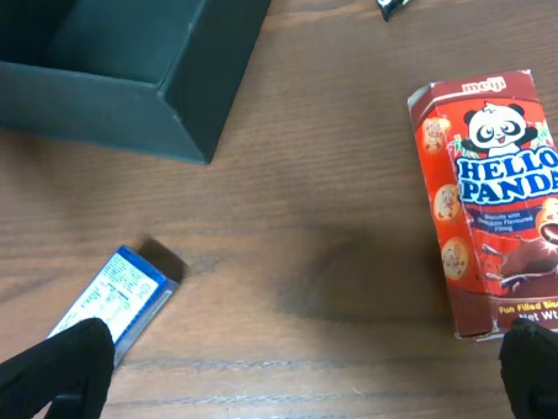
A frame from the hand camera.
(1) Where along the depth axis is the surface at [206, 391], counting from the camera?
Solution: 227 millimeters
(2) Where along the depth axis is the surface at [329, 404], counting from the camera?
Solution: 214 millimeters
(3) Where along the depth axis is the surface at [312, 134], counting from the camera?
Solution: 276 millimeters
